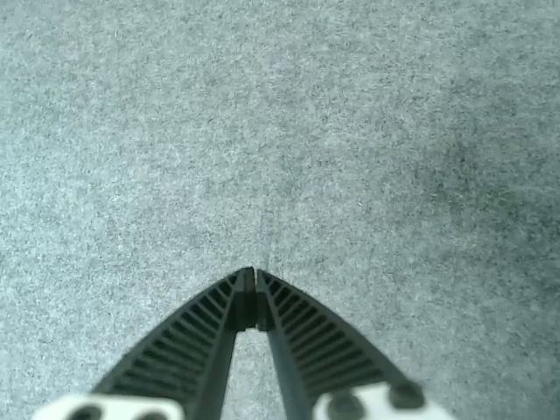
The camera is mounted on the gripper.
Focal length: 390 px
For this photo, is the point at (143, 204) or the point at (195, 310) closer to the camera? the point at (195, 310)
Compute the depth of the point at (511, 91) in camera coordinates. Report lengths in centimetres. about 29.3cm
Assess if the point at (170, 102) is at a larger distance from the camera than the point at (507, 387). yep
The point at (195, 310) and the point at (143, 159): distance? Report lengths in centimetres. about 29.0cm
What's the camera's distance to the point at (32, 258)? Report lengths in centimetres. about 38.4cm
